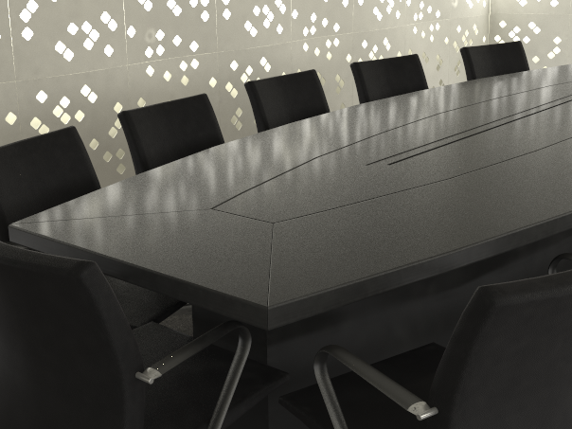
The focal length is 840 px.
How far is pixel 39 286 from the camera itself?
131cm

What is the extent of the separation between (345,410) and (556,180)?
33.8 inches

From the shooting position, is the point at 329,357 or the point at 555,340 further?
the point at 329,357

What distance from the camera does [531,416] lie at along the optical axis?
132cm

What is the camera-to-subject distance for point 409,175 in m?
2.13

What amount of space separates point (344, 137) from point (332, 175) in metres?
0.47

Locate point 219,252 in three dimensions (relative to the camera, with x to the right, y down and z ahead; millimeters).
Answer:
(-127, 72, 1588)

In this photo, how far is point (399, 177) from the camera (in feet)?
6.93

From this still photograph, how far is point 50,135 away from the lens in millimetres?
2259

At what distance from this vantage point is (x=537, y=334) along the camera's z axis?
123 cm

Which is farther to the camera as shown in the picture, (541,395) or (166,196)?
(166,196)

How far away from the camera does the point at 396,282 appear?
59.3 inches

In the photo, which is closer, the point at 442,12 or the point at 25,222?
the point at 25,222

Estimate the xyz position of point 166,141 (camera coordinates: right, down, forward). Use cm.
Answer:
(-39, -24, 269)

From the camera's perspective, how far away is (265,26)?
14.9 ft

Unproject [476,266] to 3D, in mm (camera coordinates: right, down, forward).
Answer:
(476, 130, 2159)

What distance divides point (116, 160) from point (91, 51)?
20.5 inches

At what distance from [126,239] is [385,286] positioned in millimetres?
529

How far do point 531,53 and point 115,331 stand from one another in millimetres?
5548

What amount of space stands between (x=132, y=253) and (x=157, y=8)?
2488 mm

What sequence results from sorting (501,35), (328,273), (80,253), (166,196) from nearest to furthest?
1. (328,273)
2. (80,253)
3. (166,196)
4. (501,35)

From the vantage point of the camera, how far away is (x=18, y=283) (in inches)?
52.9

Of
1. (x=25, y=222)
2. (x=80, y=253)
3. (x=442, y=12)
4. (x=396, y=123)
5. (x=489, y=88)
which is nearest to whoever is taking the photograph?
(x=80, y=253)
